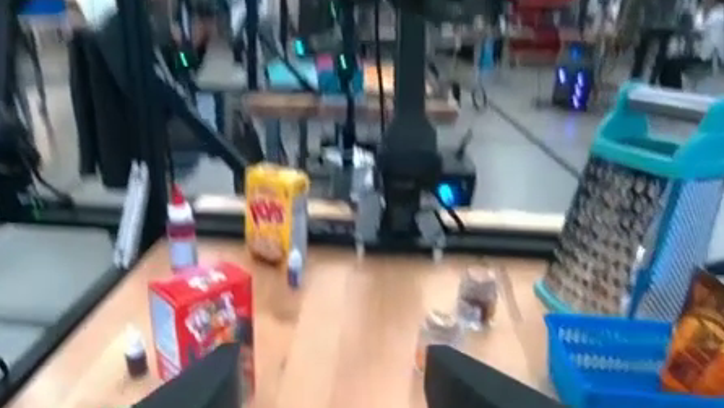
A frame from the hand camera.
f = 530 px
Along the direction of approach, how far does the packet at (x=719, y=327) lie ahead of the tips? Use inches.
10.5
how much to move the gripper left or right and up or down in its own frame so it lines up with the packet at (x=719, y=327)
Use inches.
right 12.5 and down 4.7
